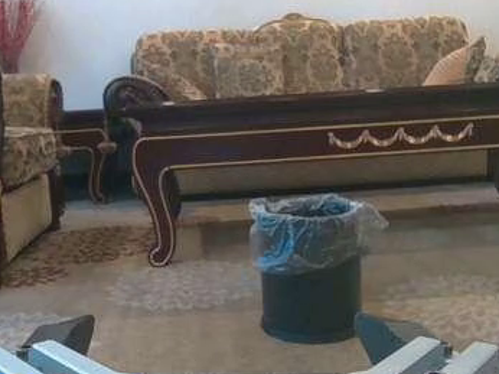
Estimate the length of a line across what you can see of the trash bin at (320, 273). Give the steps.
Real size ≈ 33.6 cm
Endpoints: (317, 195), (323, 341)
Apparent size = √((323 − 317)² + (341 − 195)²) = 146 px
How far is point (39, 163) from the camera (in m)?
2.01
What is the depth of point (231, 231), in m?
2.25
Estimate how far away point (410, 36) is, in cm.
346.8
